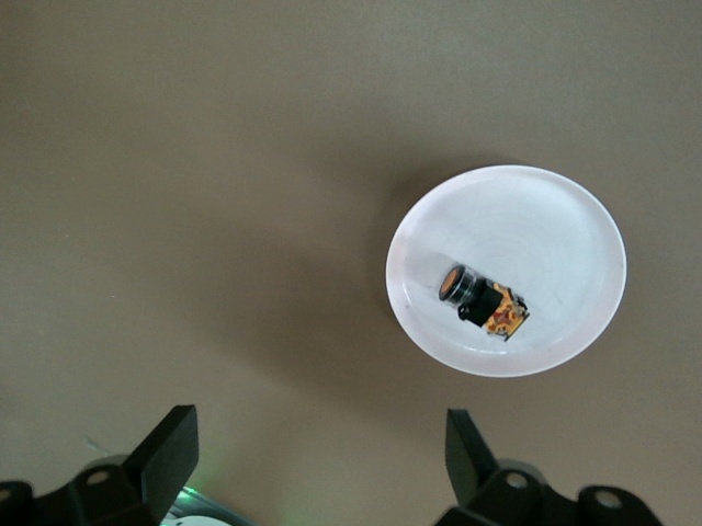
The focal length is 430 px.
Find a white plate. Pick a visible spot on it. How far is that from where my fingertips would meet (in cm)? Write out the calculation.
Where the fingertips would meet: at (325, 419), depth ≈ 16.4 cm
White plate: at (524, 225), depth ≈ 33.6 cm
Ahead = object depth − fingertip depth = 33.6 − 16.4 = 17.2 cm
Right of the fingertips ≈ 14.7 cm
Down from the fingertips ≈ -9.1 cm
Total distance = √(ahead² + right² + down²) = √(17.2² + 14.7² + (-9.1)²) = 24.4 cm
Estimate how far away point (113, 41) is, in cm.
35.7
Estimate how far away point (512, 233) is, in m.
0.341
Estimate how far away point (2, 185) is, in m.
0.436
